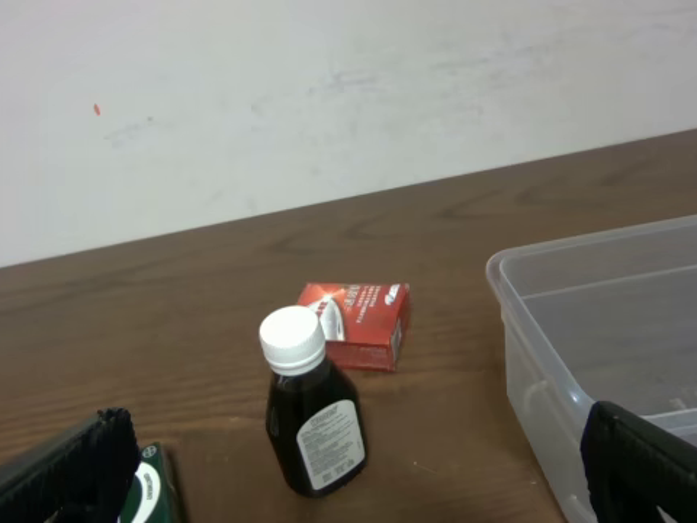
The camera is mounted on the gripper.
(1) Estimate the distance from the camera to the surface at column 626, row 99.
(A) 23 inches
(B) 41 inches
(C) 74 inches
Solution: A
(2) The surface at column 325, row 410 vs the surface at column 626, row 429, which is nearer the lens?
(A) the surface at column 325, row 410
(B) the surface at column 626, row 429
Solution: B
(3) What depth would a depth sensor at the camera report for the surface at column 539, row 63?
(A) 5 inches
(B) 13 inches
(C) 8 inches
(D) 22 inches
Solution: D
